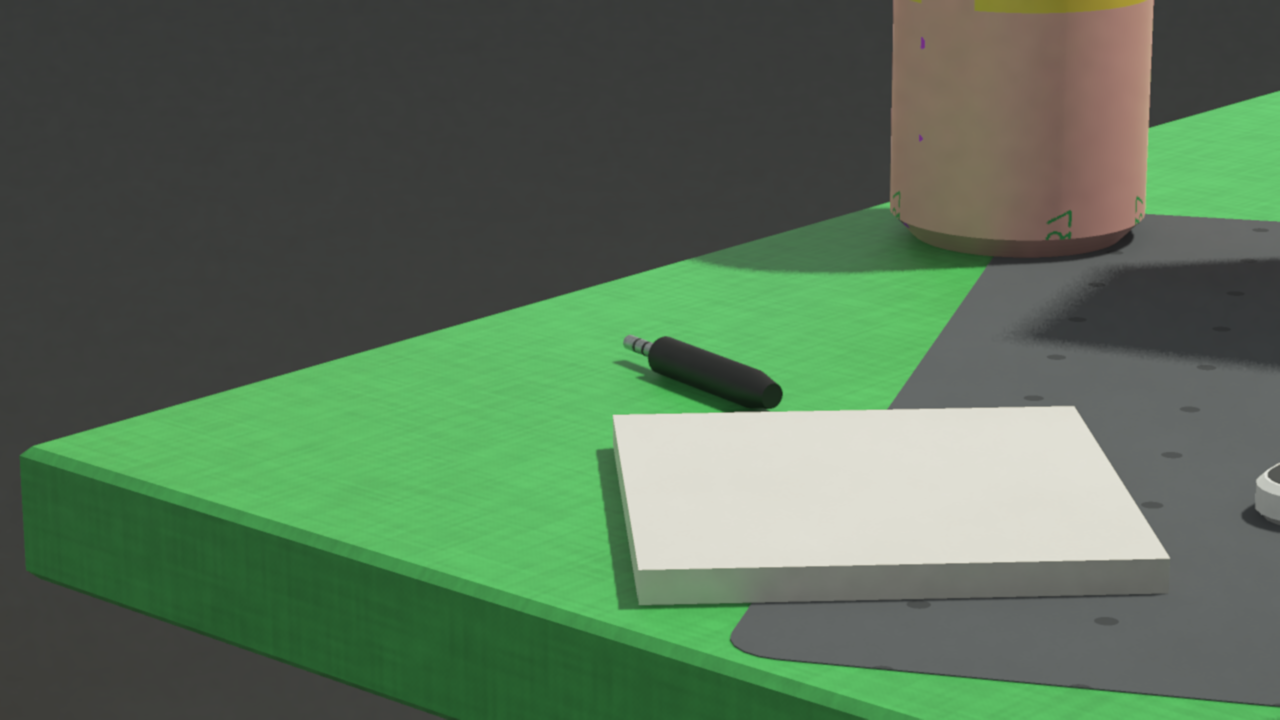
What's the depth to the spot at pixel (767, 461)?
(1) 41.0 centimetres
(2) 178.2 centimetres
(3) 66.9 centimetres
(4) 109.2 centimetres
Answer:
3
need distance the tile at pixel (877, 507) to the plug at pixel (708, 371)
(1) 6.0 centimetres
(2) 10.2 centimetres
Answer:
2
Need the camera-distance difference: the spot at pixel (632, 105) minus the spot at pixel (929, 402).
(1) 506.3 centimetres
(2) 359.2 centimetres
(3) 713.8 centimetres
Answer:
2
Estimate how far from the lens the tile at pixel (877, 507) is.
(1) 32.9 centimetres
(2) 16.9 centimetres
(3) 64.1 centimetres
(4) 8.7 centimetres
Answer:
3
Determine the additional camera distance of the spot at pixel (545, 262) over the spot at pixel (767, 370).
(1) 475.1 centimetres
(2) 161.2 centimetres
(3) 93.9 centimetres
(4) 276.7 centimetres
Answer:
4
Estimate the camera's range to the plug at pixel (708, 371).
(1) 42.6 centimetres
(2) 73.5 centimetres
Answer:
2
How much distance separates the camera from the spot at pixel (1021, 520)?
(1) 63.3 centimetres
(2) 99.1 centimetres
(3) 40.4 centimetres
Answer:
1
